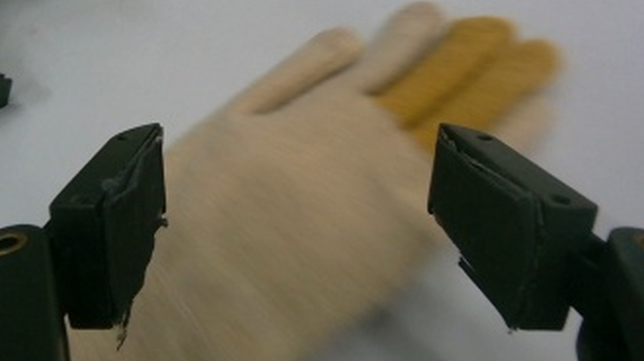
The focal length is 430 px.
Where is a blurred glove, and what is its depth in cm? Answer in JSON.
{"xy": [309, 159], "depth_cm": 14.6}
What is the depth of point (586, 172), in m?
0.136
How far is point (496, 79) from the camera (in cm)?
15.3
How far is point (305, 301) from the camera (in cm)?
12.5
